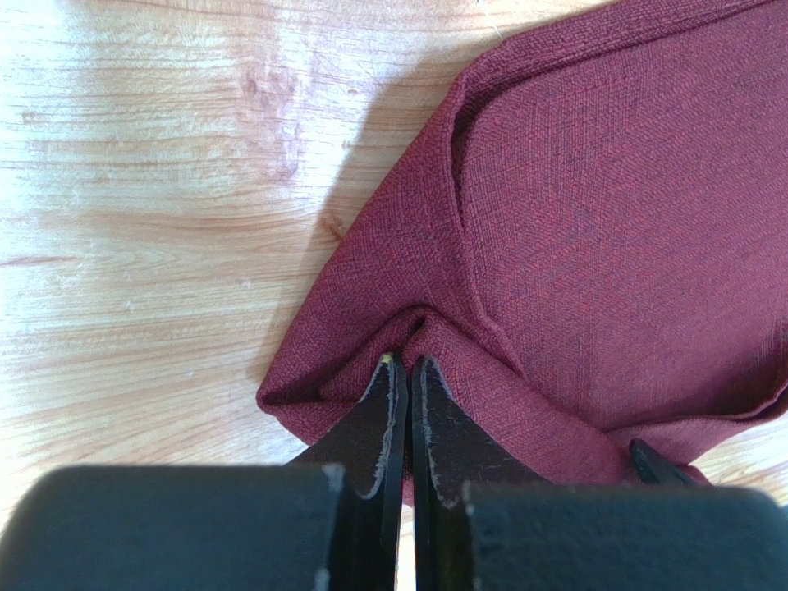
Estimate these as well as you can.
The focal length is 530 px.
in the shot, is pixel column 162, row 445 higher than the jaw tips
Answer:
No.
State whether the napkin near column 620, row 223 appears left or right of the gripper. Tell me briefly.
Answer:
Right for the napkin near column 620, row 223.
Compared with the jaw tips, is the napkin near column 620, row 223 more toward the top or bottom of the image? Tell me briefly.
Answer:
The napkin near column 620, row 223 is nearer the top of the image than the jaw tips.
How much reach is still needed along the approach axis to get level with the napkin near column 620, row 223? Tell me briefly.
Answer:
Something like 5.4 centimetres.
